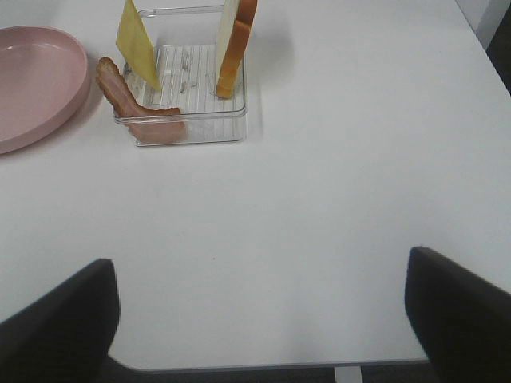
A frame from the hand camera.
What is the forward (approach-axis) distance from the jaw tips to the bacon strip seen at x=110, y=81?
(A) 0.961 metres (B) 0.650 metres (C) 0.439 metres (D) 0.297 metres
D
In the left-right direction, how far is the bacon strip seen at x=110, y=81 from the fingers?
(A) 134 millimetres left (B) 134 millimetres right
A
